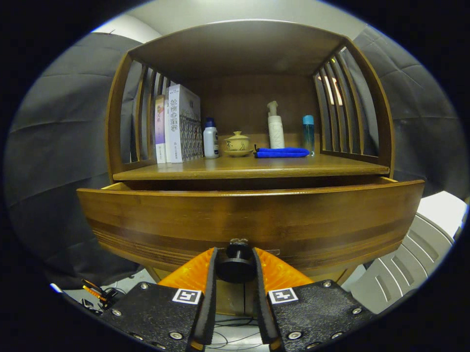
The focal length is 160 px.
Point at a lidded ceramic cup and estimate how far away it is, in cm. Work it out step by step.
Position in the image: (237, 144)
Edges: (224, 144), (249, 144)
Size in the image = 249 - 224 = 25 px
Actual size ≈ 6.9 cm
Distance = focal length · actual size / size in the image = 160 · 6.9 / 25 = 44.2 cm
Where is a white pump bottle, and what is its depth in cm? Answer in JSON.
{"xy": [275, 127], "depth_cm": 44.1}
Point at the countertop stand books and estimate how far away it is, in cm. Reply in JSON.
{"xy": [178, 124], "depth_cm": 35.9}
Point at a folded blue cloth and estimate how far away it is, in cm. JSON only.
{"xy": [282, 152], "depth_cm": 38.0}
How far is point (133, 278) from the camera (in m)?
0.782
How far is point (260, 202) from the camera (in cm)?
13.7
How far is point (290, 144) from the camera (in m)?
0.530
